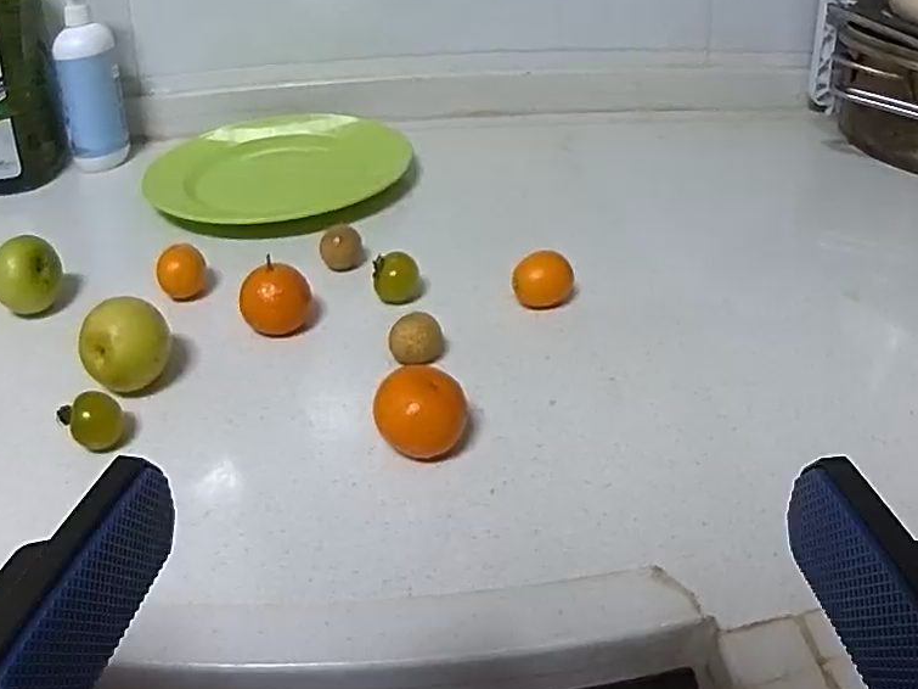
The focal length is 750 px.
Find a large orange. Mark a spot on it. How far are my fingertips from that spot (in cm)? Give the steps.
Where the fingertips would meet: at (487, 444), depth ≈ 12.9 cm
Large orange: at (420, 408), depth ≈ 31.2 cm
Forward = object depth - fingertip depth = 31.2 - 12.9 = 18.3 cm
Right of the fingertips ≈ -2.7 cm
Down from the fingertips ≈ 3.6 cm
Straight-line distance = √(forward² + right² + down²) = √(18.3² + (-2.7)² + 3.6²) = 18.8 cm
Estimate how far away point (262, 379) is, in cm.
37.5
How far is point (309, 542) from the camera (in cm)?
28.0
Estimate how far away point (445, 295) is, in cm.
44.8
